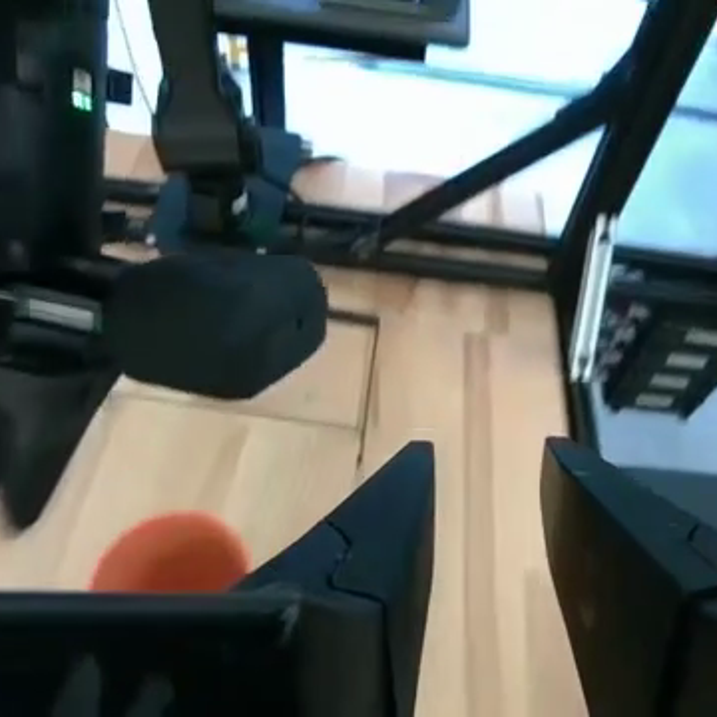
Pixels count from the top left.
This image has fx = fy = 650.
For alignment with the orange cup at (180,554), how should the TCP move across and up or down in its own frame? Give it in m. left: 0.142 meters / down: 0.164 meters
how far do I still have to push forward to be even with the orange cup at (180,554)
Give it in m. about 0.200 meters
